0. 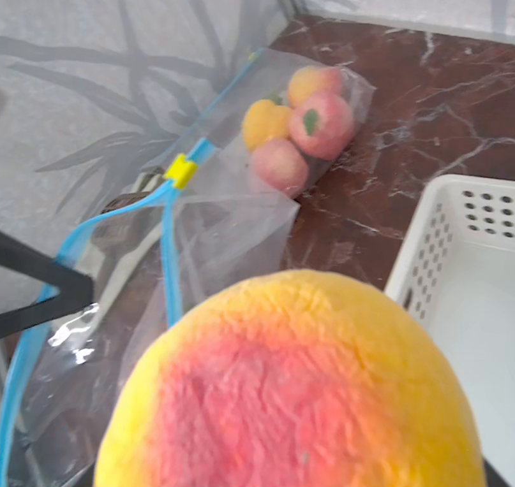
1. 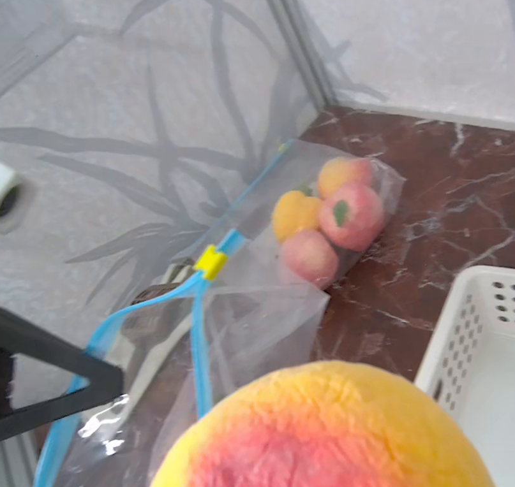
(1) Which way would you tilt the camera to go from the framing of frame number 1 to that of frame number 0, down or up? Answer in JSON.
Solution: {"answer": "down"}
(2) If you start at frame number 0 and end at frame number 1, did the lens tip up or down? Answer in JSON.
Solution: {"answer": "up"}
